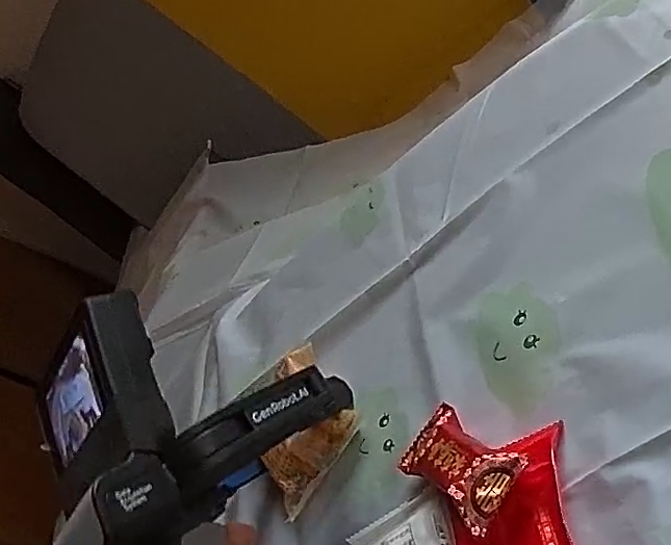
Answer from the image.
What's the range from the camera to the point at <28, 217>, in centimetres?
152.4 centimetres
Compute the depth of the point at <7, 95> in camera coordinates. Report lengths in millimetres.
1174 millimetres
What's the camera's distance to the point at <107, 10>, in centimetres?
91.1 centimetres
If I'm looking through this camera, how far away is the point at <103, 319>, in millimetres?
262 millimetres
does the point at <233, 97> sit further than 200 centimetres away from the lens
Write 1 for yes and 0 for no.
0
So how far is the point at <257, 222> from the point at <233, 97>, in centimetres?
29.8 centimetres
